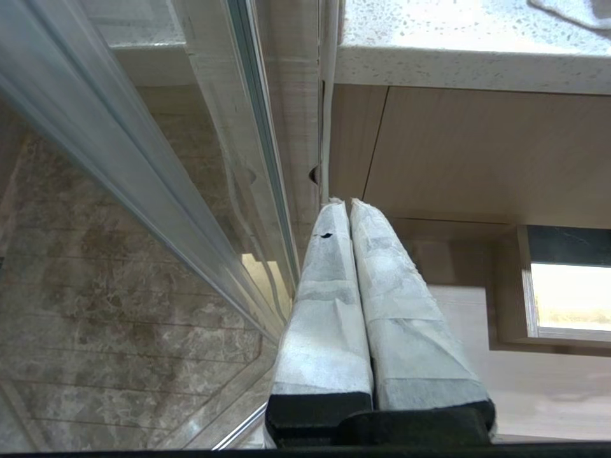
- Report the depth value at the point at (51, 316). In metres, please. Reply in plain English.
- The camera is 0.920 metres from the point at (51, 316).
- When you look at this photo, can you tell me which of the two, the point at (538, 39) or the point at (494, 365), is positioned farther away from the camera that took it? Reply in plain English.
- The farther one is the point at (494, 365).
- If I'm looking through this camera, how far away is the point at (561, 372) (metres)? Reply in plain English.
- About 0.717 metres.
- Let me know the depth of the point at (414, 108). In metres, please. Reply in plain English.
- The depth is 0.365 metres.
